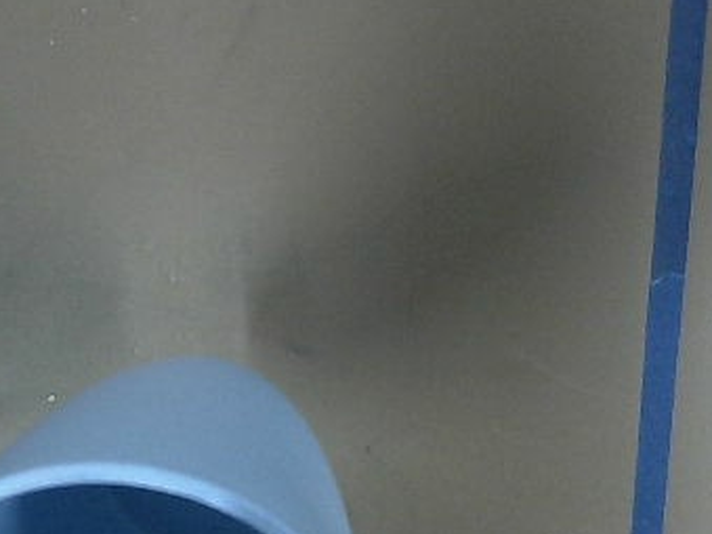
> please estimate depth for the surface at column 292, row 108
0.275 metres from the camera.
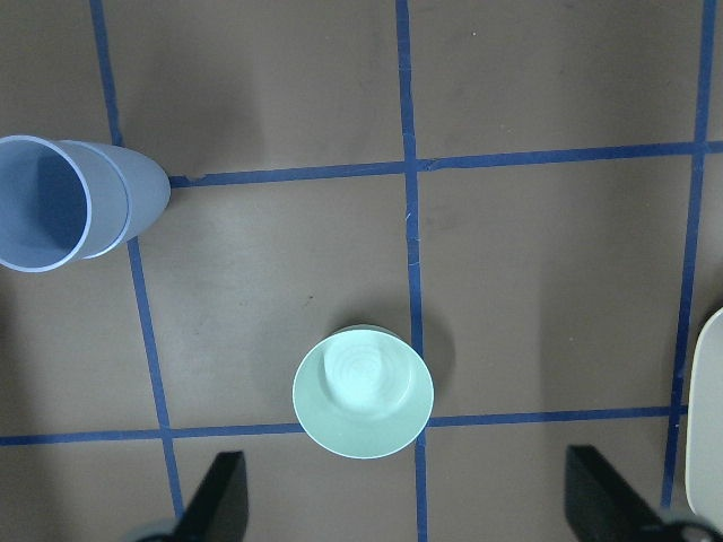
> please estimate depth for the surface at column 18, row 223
0.348 metres from the camera.
